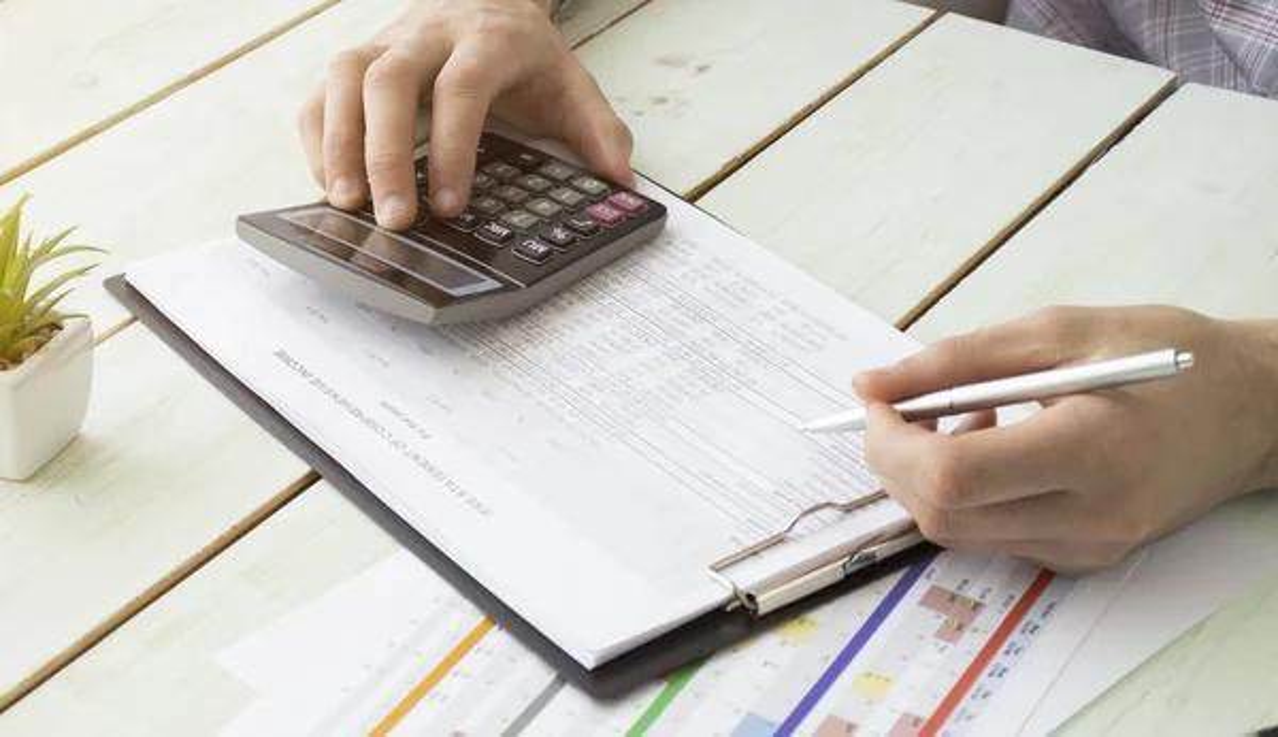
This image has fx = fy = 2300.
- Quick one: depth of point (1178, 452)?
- about 797 mm
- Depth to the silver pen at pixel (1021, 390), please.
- about 773 mm
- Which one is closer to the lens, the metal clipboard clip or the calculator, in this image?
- the metal clipboard clip
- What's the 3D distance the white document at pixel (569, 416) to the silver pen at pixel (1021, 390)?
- about 179 mm
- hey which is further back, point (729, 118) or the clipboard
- point (729, 118)
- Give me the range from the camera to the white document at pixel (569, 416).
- about 863 mm
